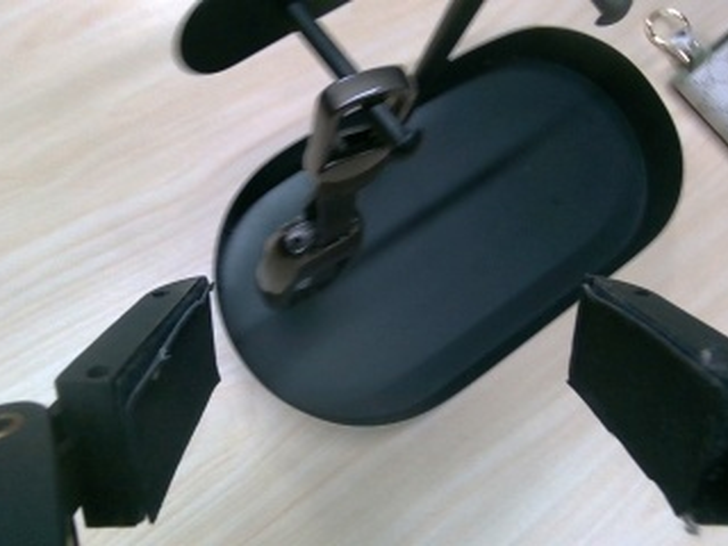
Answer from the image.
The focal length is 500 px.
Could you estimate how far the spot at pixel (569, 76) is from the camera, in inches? Around 13.1 in
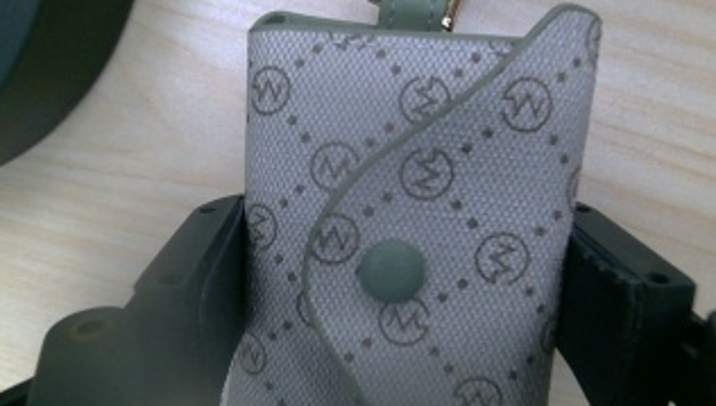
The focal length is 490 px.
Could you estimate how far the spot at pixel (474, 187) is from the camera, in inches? Around 3.0 in
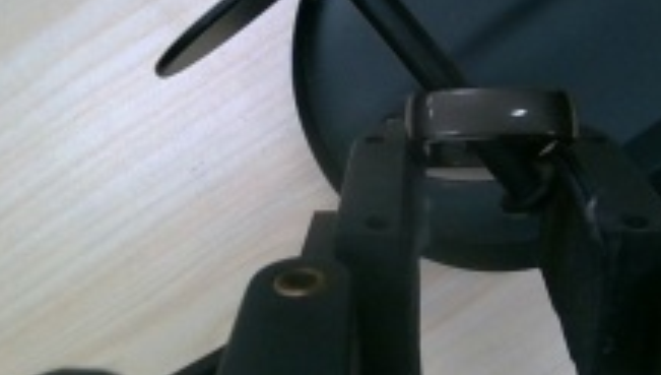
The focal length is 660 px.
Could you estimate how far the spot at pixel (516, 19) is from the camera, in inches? Around 9.7 in
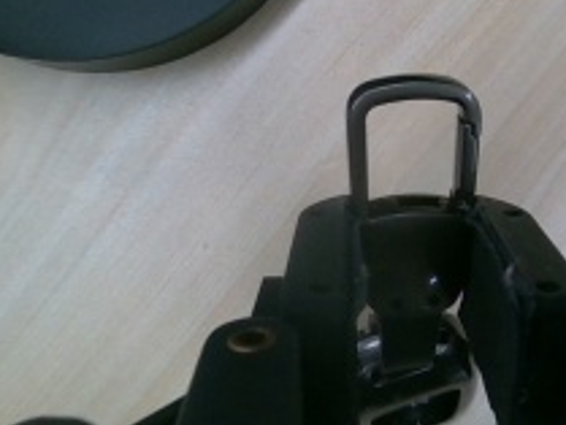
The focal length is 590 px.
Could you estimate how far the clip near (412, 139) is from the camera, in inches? Around 7.7 in
